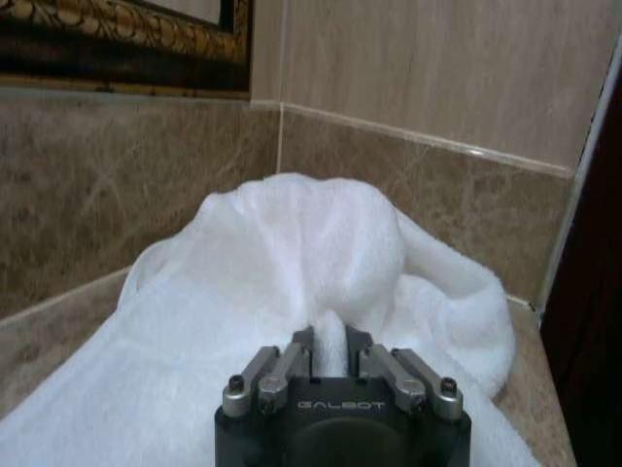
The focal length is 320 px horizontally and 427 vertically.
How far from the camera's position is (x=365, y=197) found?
23.7 centimetres

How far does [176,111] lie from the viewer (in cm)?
31.1

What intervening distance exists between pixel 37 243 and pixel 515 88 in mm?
457

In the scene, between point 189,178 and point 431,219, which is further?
point 431,219

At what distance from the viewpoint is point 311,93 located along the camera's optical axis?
1.498 feet

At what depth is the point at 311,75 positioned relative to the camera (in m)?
0.452

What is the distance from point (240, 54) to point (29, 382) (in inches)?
11.50

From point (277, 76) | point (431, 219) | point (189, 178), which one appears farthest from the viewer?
point (277, 76)

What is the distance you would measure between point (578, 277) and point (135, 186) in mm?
452

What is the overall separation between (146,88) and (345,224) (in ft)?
0.665

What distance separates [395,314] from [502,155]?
239 millimetres

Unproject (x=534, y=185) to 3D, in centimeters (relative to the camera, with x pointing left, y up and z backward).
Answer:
(-23.7, 4.1, -34.7)

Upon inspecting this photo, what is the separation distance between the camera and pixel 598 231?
0.326 metres

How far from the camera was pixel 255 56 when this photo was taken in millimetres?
416

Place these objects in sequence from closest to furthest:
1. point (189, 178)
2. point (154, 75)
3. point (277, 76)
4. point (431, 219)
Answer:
point (154, 75), point (189, 178), point (431, 219), point (277, 76)

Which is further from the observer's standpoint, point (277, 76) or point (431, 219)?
point (277, 76)

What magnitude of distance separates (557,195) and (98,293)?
0.450 meters

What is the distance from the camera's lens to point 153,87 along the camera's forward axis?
28.7 centimetres

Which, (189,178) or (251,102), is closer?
(189,178)

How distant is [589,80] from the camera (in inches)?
12.72

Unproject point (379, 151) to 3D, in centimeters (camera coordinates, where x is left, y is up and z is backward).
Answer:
(-8.2, 8.3, -41.7)

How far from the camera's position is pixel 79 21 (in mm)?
218

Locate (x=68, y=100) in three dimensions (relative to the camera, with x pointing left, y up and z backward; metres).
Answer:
(0.179, 0.073, -0.229)
